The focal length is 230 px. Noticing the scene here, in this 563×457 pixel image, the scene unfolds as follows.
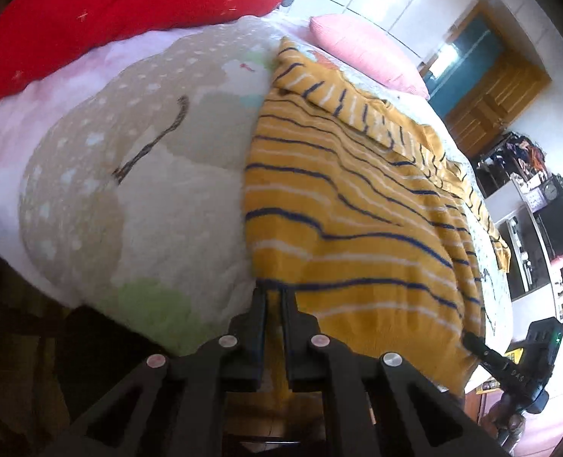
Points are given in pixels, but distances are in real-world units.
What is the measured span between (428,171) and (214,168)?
32.7cm

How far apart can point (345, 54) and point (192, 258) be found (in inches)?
27.56

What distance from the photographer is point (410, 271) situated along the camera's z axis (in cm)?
17.0

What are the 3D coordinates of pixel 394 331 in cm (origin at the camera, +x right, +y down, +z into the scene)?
(8.7, 7.7, 15.0)

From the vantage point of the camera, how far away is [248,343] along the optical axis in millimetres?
78

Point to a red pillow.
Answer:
[104,21]

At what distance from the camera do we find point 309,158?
0.19 metres

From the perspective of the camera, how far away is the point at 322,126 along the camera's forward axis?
0.806 feet

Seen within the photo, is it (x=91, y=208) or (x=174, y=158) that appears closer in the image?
(x=91, y=208)

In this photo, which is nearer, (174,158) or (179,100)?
(174,158)

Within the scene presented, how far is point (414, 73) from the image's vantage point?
517mm

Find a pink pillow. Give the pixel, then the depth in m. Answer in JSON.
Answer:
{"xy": [367, 51], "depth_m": 0.493}

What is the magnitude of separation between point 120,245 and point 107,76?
0.24 meters

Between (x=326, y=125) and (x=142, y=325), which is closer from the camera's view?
(x=142, y=325)

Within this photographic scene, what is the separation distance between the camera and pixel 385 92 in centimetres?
53.3

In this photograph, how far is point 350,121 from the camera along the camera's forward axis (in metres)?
0.28

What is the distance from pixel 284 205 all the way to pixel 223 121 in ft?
0.37

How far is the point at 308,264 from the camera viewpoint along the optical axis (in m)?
0.15

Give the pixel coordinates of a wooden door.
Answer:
(492,101)

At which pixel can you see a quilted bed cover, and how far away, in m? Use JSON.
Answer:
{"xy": [154, 215], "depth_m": 0.134}

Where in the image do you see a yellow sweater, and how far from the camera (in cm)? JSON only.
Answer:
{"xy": [352, 215], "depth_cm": 19.1}

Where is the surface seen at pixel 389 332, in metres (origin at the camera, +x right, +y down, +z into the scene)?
(0.081, 0.077, 0.149)
